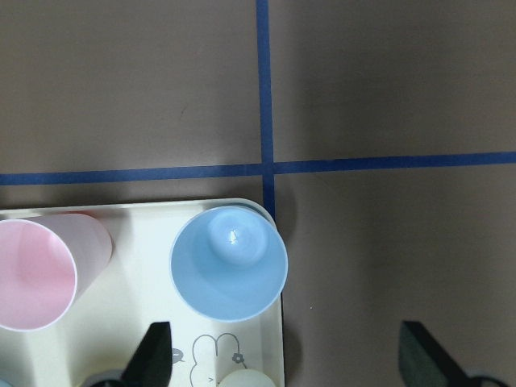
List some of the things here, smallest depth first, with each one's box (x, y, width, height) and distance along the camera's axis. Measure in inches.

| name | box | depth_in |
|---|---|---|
| pink plastic cup | [0, 214, 112, 117] | 11.9 |
| blue plastic cup | [171, 206, 117, 116] | 12.6 |
| white tray | [0, 199, 285, 188] | 13.0 |

